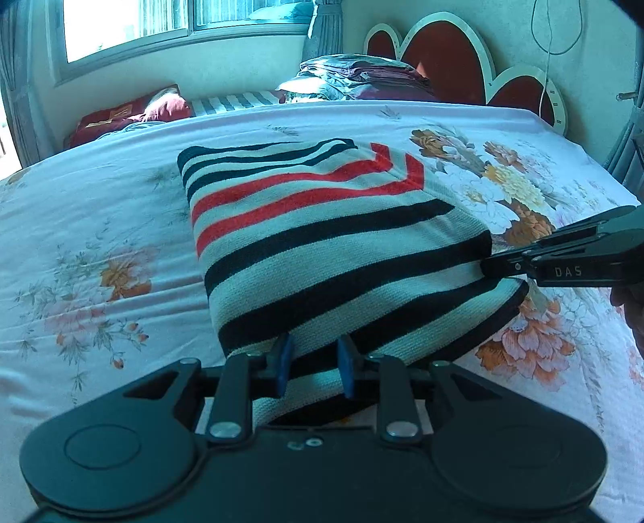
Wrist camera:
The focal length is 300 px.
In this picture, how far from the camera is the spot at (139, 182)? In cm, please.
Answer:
Roughly 31.6 cm from the viewpoint.
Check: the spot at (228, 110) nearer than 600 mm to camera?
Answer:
No.
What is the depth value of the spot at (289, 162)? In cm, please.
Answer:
28.4 cm from the camera.
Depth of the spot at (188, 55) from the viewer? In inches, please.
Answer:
Depth: 51.6 in.
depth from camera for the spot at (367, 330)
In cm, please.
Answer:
Its depth is about 15.8 cm.
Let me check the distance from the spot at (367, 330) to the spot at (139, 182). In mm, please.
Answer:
It comes to 326 mm.
